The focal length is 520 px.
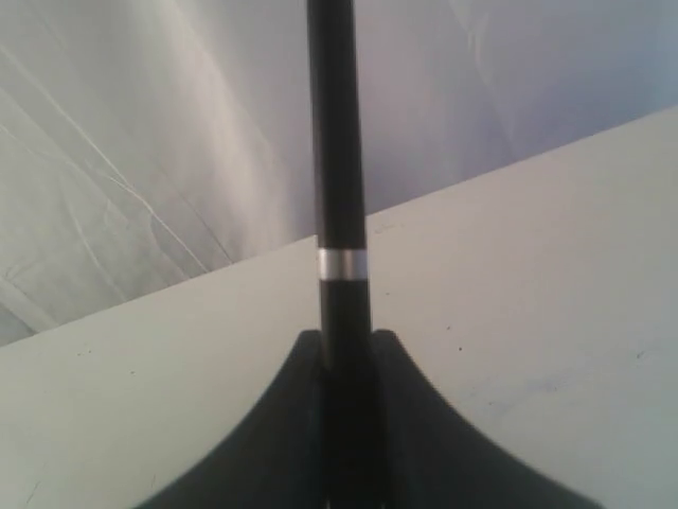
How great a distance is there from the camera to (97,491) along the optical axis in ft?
1.42

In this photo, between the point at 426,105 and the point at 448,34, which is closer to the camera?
the point at 448,34

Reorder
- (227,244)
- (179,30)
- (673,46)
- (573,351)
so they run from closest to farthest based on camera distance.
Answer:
(573,351) → (673,46) → (179,30) → (227,244)

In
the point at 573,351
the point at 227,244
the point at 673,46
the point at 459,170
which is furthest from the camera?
the point at 227,244

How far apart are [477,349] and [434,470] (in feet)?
0.99

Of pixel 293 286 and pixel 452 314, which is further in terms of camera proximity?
pixel 293 286

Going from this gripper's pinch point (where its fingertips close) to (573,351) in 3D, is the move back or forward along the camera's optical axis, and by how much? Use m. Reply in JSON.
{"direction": "forward", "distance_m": 0.199}

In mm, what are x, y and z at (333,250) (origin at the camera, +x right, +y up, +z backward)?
(-1, -4, -103)

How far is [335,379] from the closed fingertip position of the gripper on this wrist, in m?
0.02

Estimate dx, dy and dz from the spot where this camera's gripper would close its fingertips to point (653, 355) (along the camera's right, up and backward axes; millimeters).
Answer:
(174, -35, -173)

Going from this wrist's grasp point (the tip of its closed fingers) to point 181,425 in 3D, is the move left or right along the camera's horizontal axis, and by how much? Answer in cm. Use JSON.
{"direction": "left", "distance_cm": 13.4}

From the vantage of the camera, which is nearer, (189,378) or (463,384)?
(463,384)

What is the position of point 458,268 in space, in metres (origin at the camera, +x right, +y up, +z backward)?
(0.098, -0.030, -0.428)

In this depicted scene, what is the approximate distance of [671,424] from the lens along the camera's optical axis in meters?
0.26

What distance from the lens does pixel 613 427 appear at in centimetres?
27.3

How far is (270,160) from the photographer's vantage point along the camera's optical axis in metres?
0.64

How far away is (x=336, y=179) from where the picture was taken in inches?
4.05

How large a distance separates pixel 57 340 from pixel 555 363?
2.120ft

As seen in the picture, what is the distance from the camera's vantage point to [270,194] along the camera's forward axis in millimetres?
668

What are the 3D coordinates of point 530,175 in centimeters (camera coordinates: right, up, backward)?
(17.5, 5.2, -47.8)

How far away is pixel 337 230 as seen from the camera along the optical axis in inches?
4.04

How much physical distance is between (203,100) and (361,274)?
55.5 cm

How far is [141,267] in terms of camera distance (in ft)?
2.62

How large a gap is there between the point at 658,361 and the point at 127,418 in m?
0.44

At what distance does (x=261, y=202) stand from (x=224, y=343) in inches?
8.79

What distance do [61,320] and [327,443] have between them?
0.93 m

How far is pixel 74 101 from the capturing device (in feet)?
2.10
